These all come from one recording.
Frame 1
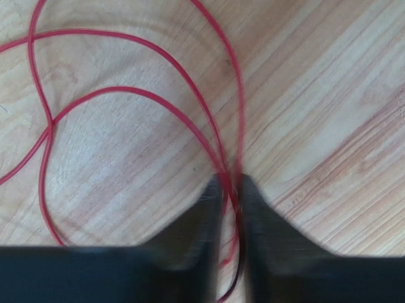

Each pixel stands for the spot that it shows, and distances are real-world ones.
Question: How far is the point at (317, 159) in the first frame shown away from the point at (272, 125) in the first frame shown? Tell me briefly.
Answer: Looks like 2.5 centimetres.

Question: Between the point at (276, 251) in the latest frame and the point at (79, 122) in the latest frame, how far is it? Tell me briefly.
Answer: ~10.0 centimetres

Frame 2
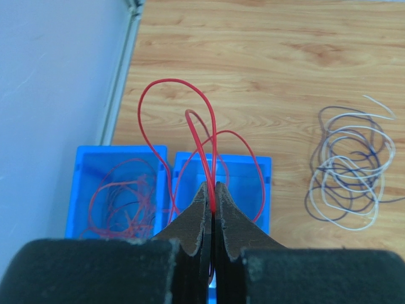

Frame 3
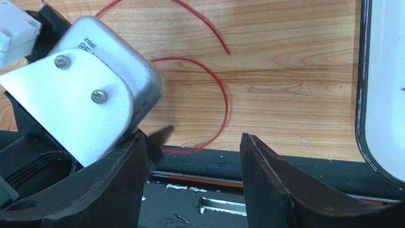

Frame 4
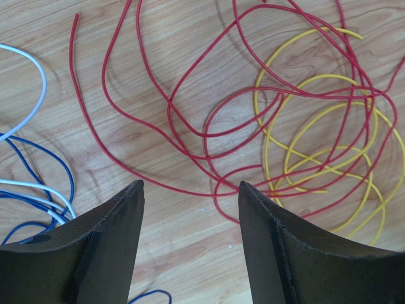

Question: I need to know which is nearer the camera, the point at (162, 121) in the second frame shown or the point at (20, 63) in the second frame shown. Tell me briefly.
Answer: The point at (20, 63) in the second frame shown.

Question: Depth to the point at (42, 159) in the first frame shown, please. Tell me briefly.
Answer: 15.2 centimetres from the camera.

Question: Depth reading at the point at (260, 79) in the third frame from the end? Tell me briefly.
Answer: Roughly 58.8 centimetres from the viewpoint.

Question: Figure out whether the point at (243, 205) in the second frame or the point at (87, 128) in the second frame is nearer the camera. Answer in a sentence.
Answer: I'd say the point at (243, 205) in the second frame.

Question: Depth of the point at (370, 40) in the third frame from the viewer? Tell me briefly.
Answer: 20.4 centimetres.

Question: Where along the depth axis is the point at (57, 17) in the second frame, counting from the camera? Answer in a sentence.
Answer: The depth is 47.8 centimetres.

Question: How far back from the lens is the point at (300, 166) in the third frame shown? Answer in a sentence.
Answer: I'd estimate 27.3 centimetres.

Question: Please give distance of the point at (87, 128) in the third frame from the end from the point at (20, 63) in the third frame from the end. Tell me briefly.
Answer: Just about 20.5 centimetres.

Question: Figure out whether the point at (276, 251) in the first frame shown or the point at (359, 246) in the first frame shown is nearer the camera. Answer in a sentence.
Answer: The closer one is the point at (276, 251) in the first frame shown.

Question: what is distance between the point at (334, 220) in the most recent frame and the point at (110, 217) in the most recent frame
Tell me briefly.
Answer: 19.1 centimetres

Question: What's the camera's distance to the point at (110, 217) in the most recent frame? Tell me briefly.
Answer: Approximately 9.2 centimetres.

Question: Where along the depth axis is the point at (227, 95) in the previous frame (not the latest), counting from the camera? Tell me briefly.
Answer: About 26.9 centimetres.

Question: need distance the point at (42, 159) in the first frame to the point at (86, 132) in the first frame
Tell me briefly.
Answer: approx 2.3 centimetres

